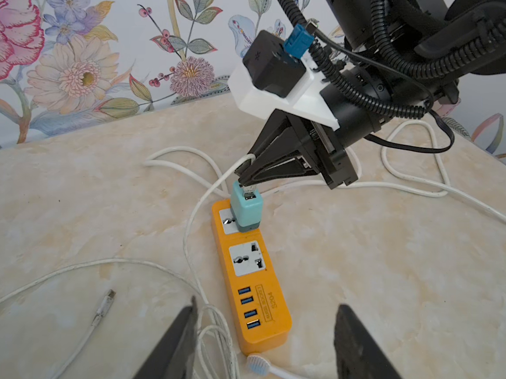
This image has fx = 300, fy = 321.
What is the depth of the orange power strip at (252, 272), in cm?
31.2
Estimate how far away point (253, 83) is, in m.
0.188
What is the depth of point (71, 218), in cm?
37.0
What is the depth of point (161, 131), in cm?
50.4
